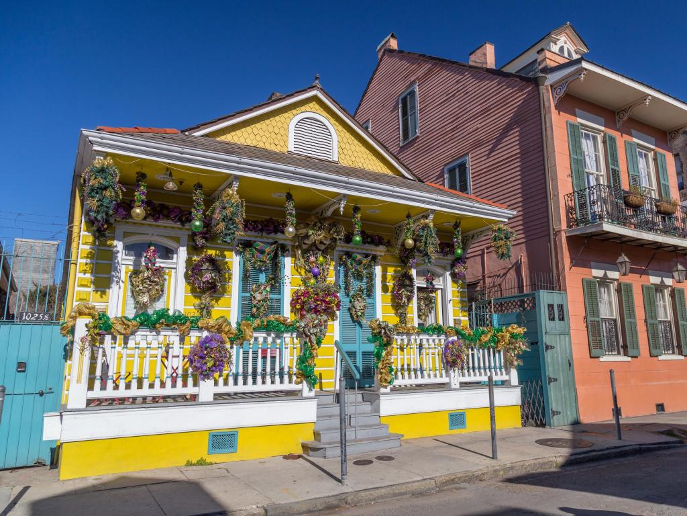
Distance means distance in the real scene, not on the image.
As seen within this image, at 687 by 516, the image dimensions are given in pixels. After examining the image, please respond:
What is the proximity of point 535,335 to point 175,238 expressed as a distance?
25.2 feet

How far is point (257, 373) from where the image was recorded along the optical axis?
302 inches

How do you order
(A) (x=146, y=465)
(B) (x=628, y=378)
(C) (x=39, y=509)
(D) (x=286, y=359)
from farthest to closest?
(B) (x=628, y=378)
(D) (x=286, y=359)
(A) (x=146, y=465)
(C) (x=39, y=509)

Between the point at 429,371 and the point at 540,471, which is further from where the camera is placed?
the point at 429,371

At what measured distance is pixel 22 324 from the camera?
7387 millimetres

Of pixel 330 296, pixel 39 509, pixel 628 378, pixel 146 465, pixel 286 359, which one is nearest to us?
pixel 39 509

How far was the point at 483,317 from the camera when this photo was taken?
39.8 feet

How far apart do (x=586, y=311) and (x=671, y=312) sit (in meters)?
4.22

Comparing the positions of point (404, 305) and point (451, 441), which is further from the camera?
point (404, 305)

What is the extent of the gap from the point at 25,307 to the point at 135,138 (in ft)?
9.70

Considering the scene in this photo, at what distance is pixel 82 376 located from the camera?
6.48 meters

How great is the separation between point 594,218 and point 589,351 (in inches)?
124

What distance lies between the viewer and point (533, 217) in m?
12.8

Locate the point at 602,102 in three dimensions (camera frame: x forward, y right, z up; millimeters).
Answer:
(13688, 6966, 4172)

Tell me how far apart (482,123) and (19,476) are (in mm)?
13474

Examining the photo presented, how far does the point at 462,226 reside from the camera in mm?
11781

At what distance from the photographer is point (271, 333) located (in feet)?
26.3

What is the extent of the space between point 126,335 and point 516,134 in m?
11.0

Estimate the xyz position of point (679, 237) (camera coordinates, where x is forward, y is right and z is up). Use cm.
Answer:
(1384, 914, 56)

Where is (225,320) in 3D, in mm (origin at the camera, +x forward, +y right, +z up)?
(7367, -1712, -897)

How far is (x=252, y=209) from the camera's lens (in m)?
9.61

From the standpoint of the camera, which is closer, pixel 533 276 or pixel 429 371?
pixel 429 371

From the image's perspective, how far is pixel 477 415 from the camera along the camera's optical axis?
9789 mm
